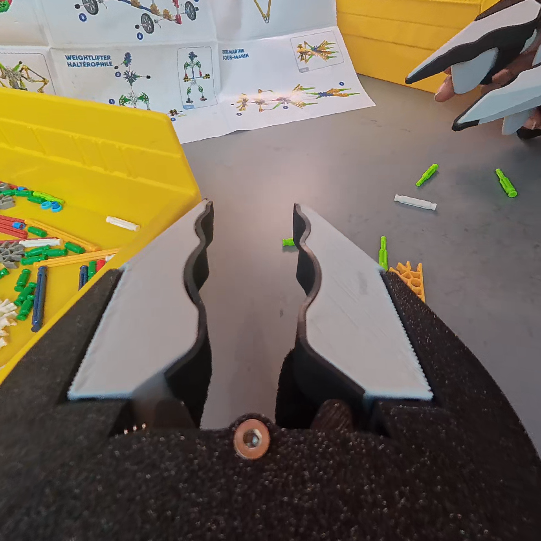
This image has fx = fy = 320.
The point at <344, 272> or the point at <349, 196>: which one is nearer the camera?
the point at <344, 272>
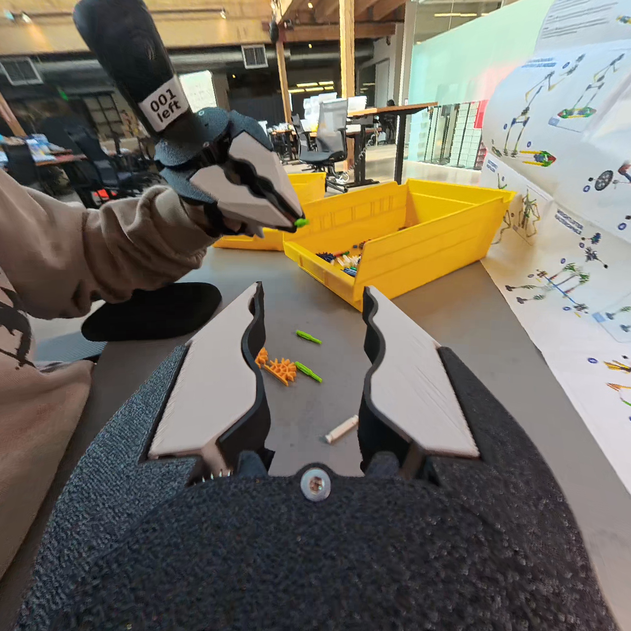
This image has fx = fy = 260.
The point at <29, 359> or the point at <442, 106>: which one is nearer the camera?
the point at <29, 359>
